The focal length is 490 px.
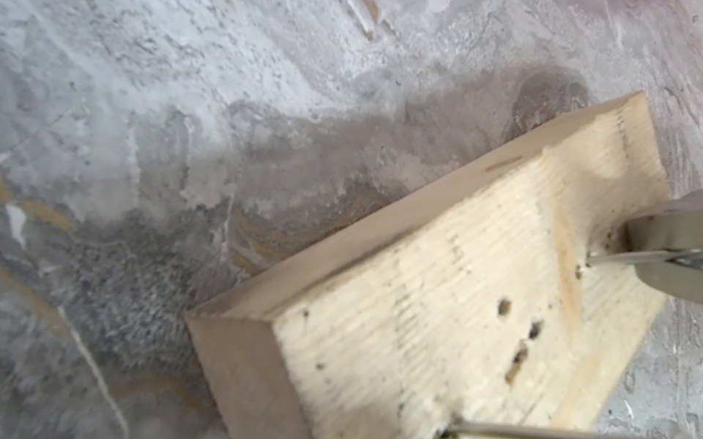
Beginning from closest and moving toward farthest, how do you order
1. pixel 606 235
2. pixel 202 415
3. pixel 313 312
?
1. pixel 313 312
2. pixel 202 415
3. pixel 606 235

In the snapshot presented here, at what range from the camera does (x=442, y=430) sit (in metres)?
0.104

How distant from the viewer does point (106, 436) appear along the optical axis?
10.1 centimetres

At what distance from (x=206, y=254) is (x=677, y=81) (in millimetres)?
386

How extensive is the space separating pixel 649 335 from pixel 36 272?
29.9cm

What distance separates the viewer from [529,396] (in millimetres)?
126

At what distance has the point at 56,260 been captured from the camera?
9.9 centimetres

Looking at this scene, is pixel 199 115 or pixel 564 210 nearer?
pixel 199 115

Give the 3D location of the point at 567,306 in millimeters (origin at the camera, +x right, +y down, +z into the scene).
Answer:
(64, 24, 143)

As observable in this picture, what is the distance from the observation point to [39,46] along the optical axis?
10.1 centimetres

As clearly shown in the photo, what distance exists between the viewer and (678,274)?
0.161m

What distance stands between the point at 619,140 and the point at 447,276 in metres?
0.114

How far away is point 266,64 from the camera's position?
13.3cm

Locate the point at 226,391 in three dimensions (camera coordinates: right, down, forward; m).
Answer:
(-0.026, 0.034, 0.107)

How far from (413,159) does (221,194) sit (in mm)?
69

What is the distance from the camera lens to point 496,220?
124mm

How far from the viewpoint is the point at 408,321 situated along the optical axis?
0.331 feet

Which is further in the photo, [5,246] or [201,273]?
[201,273]

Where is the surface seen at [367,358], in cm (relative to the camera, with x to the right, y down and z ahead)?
(0.3, 2.5, 9.3)

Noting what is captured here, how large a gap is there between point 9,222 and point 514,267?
111mm

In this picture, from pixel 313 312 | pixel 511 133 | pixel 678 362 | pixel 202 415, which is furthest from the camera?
pixel 678 362

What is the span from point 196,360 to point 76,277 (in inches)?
1.18

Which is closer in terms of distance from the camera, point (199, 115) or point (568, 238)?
point (199, 115)
